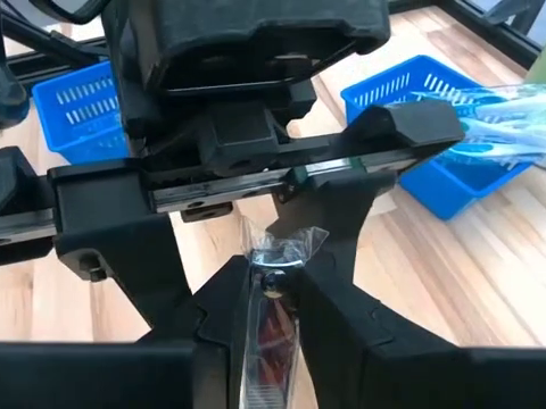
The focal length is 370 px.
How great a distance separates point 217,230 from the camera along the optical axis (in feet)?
1.05

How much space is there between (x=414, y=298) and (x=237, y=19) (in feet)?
0.87

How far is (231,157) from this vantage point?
10.1cm

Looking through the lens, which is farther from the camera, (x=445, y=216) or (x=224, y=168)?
(x=445, y=216)

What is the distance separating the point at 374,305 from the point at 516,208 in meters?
0.33

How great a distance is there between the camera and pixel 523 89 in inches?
11.28

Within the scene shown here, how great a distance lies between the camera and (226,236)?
317 millimetres

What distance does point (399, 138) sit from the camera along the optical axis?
126 millimetres

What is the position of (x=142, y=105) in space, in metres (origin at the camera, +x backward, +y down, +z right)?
(-0.105, -0.029, -0.038)

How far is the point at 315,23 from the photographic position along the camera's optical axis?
78 mm

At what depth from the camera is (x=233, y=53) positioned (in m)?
0.08

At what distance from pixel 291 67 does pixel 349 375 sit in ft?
0.24

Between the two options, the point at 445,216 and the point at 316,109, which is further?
the point at 316,109

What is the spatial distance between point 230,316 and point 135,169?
5.7 centimetres

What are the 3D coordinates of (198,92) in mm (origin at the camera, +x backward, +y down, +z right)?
(-96, -29, -20)

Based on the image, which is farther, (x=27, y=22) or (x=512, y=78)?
(x=512, y=78)

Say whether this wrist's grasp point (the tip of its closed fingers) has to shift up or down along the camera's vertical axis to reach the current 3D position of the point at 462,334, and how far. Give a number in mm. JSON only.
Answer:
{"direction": "down", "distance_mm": 73}

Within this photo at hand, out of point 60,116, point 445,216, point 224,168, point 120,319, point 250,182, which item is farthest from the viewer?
point 60,116

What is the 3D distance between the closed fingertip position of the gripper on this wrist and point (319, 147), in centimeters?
4.7

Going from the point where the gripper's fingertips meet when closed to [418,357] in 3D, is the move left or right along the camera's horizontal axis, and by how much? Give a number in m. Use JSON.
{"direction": "right", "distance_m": 0.017}

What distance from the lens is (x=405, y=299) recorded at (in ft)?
0.94

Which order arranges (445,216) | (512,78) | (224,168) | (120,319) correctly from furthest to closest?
(512,78) → (445,216) → (120,319) → (224,168)

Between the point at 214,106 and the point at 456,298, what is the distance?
258 millimetres

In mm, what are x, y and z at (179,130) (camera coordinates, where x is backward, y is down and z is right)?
(-109, -22, -28)

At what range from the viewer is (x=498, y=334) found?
271mm

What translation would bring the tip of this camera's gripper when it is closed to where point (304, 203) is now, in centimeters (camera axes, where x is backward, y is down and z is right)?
(-1.9, -1.9, 0.9)

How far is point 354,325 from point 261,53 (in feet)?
0.20
